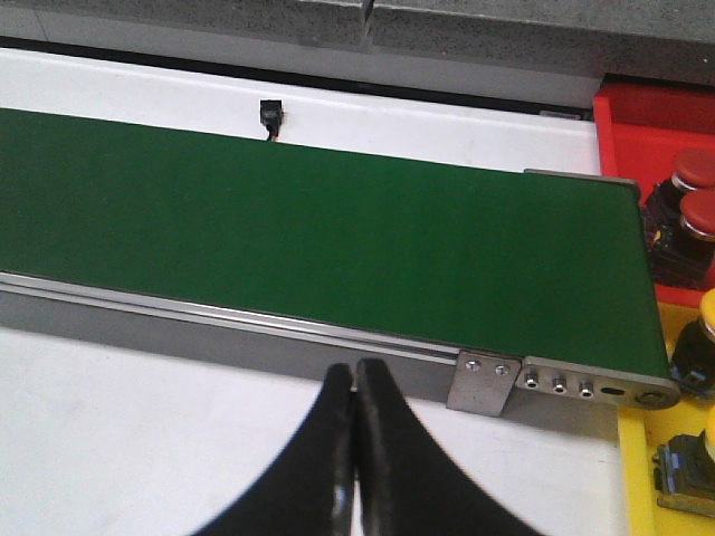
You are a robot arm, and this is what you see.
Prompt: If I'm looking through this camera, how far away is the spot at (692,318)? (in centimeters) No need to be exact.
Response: 36 centimeters

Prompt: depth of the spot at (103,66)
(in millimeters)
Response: 598 millimeters

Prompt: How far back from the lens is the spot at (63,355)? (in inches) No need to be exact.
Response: 15 inches

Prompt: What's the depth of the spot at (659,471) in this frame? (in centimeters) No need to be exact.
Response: 31 centimeters

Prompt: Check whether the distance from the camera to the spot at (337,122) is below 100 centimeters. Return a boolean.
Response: true

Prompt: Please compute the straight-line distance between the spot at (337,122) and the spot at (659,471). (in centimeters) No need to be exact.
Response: 38 centimeters

